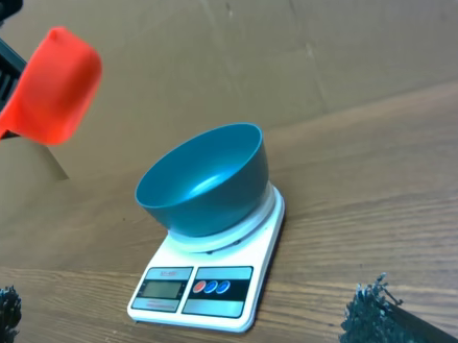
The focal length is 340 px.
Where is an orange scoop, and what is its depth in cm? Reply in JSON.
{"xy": [41, 115], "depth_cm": 16.6}
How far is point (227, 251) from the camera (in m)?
0.366
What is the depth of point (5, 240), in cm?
85.7
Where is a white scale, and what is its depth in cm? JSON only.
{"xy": [199, 289], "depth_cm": 34.6}
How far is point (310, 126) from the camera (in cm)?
57.6
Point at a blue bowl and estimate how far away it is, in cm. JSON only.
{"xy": [213, 158], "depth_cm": 47.5}
